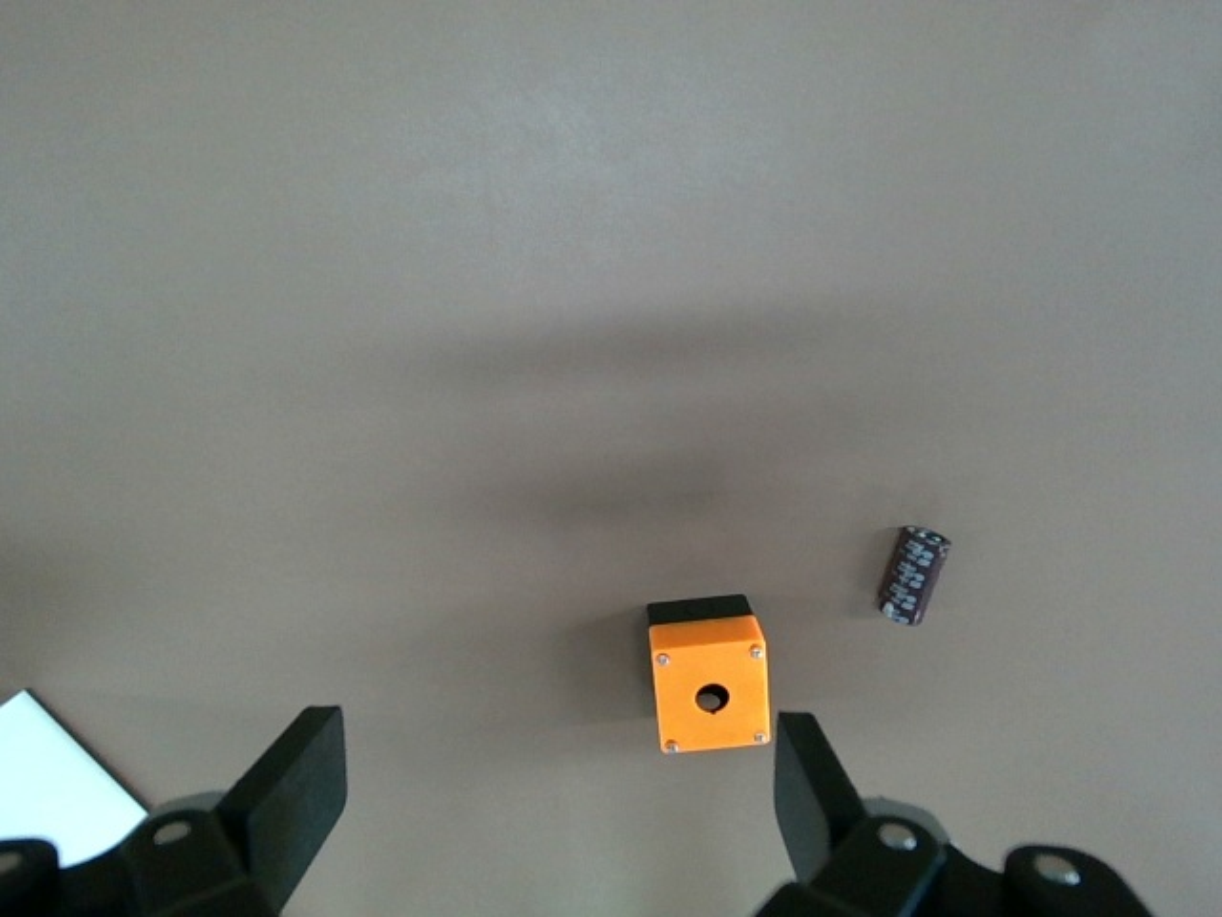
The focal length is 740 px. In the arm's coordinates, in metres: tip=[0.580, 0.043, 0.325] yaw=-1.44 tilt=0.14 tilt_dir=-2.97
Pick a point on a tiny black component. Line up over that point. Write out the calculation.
Tiny black component: at (718, 606)
Where the gripper would land: (590, 423)
Gap right in the picture ≈ 0.085 m
Gap up in the picture ≈ -0.128 m
Picture right, in the arm's axes = (cos(yaw), sin(yaw)) = (cos(-1.44), sin(-1.44)) = (0.130, -0.991)
Picture up, in the arm's axes = (-sin(yaw), cos(yaw)) = (0.991, 0.130)
Move = gap right × picture right + gap up × picture up = 0.085 × (0.130, -0.991) + (-0.128) × (0.991, 0.130) = (-0.116, -0.101) m
New position = tip + move = (0.580, 0.043) + (-0.116, -0.101) = (0.464, -0.058) m
Distance to move = √((-0.116)² + (-0.101)²) = 0.154 m
Lined up before the move (within 0.02 m)? 0.154 ≥ 0.02, so no
